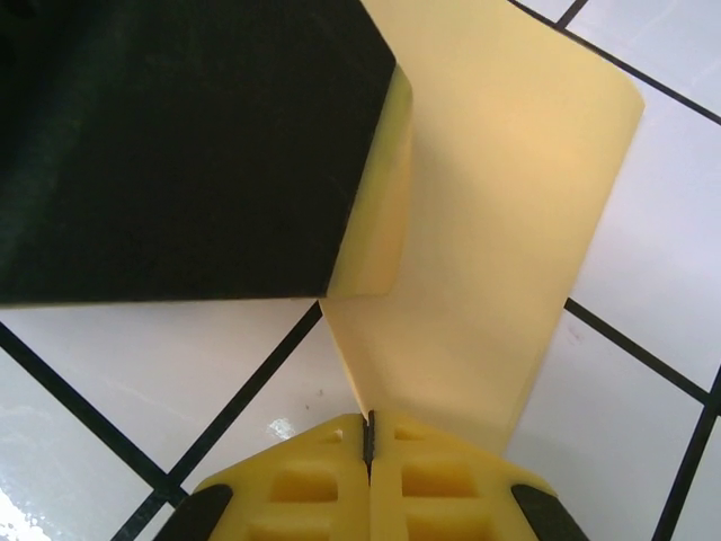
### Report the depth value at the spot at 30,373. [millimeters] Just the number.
107

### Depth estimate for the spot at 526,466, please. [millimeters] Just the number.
109

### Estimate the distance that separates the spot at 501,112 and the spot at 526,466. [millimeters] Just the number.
107

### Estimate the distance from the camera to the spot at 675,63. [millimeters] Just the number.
169

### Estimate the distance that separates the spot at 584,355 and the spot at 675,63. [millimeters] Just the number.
128

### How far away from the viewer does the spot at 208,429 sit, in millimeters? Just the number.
106

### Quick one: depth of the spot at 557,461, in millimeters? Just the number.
110

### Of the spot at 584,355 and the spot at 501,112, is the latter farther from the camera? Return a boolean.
true

